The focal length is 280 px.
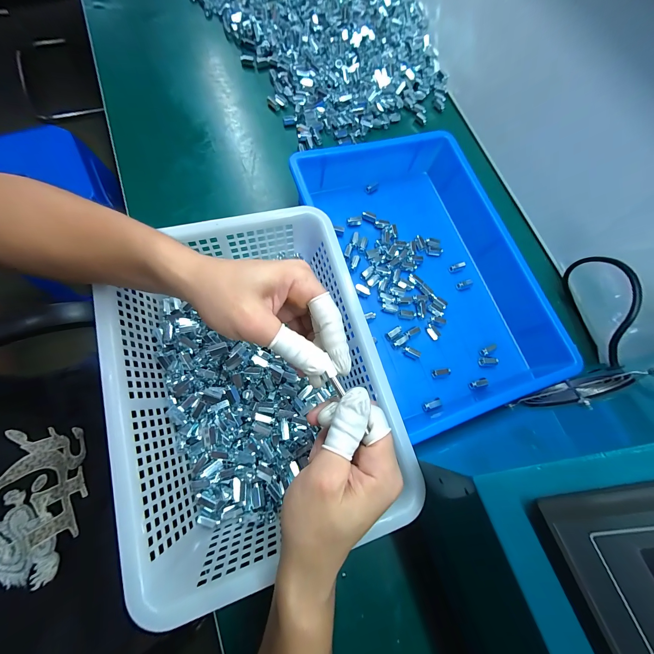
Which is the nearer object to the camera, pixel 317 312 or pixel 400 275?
pixel 317 312

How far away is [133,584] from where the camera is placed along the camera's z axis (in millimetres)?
191

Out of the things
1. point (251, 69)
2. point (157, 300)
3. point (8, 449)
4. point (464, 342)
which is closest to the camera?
point (8, 449)

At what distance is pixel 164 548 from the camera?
225 mm

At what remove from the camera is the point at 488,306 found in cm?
38.8

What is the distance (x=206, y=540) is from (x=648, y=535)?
1.015ft

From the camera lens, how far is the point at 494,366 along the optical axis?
0.361 meters

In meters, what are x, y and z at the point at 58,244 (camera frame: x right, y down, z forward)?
(-0.196, -0.060, 0.202)

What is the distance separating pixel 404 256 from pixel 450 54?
0.419m

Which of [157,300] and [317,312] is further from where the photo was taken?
[157,300]

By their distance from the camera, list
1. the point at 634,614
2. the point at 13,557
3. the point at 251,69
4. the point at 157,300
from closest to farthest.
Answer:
the point at 634,614
the point at 13,557
the point at 157,300
the point at 251,69

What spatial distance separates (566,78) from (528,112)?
0.057 meters

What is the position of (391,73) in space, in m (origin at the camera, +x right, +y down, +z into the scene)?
(0.114, -0.450, 0.491)

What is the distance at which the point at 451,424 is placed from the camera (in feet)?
0.913

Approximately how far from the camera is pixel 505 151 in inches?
19.93

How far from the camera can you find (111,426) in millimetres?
219

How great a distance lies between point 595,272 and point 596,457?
0.329m

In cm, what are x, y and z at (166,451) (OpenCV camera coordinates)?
(-15.1, 11.7, 26.0)

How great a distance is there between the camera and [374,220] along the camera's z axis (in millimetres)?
402

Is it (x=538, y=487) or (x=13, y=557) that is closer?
(x=538, y=487)

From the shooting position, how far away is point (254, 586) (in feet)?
0.670

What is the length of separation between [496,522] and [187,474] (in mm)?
267

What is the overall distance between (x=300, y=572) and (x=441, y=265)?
0.377 meters
